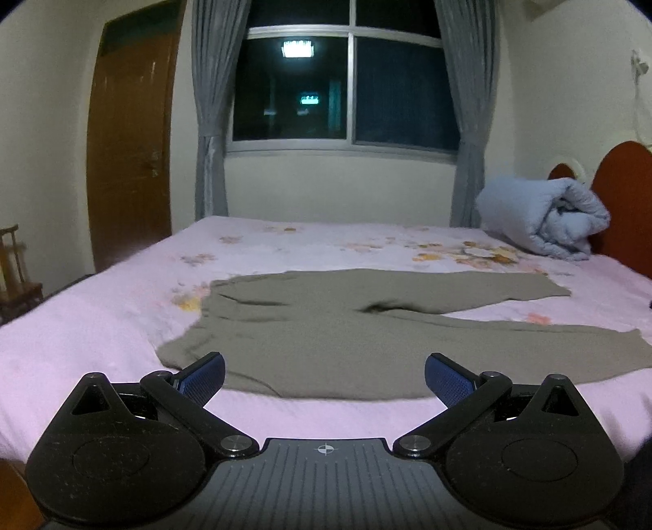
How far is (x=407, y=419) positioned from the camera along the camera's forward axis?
0.278 meters

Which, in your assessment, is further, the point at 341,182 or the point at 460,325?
the point at 341,182

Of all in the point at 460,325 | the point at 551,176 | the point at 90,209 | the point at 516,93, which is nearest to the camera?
the point at 460,325

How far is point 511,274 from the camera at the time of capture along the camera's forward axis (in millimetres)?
742

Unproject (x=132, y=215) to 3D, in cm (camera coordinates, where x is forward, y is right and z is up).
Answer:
(186.7, -141.5, 48.6)

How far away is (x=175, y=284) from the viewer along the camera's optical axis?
0.639 meters

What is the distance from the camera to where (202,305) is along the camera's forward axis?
51.8 cm

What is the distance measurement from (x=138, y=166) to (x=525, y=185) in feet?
7.622

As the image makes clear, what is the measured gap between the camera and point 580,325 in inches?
17.68

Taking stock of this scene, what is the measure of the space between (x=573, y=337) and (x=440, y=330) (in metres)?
0.274

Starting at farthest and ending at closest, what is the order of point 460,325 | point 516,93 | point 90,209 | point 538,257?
point 90,209 > point 516,93 > point 538,257 > point 460,325

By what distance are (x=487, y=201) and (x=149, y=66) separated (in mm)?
2389

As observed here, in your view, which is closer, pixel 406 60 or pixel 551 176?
pixel 551 176

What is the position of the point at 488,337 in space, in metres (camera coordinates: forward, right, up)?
(0.429, 0.257, -0.087)

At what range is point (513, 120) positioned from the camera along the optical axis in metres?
1.717

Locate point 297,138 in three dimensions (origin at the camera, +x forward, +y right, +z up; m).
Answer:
(1.862, -0.192, 0.954)

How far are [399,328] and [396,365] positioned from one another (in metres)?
0.095

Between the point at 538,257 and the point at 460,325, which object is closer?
the point at 460,325

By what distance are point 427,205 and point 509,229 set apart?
0.871 m

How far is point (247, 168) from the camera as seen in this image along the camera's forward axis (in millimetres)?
1854

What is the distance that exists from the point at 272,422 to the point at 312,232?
1012 mm

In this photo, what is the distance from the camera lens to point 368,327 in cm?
45.4

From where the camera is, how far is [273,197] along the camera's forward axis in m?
1.902
